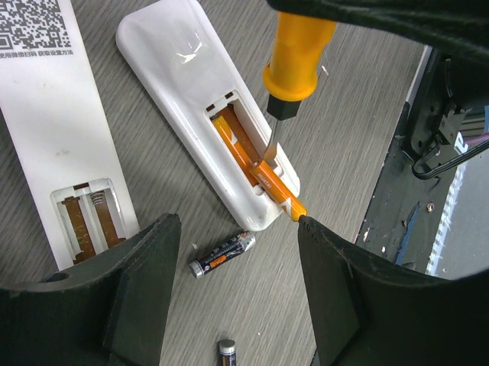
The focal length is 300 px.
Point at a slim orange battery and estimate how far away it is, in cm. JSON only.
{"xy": [260, 171], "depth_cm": 16.8}
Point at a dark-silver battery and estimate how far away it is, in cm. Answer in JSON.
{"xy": [234, 247], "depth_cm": 17.8}
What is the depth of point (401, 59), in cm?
27.3
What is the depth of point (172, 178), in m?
0.165
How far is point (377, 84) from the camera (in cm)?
25.6
